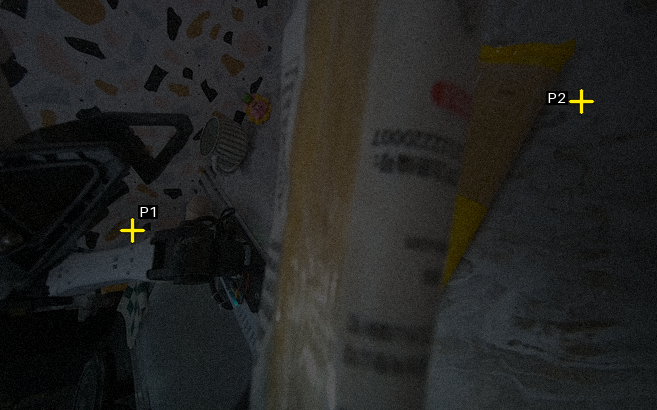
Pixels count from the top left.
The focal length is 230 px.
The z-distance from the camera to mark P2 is 20.8 centimetres.
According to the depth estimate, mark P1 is 60.7 centimetres from the camera.
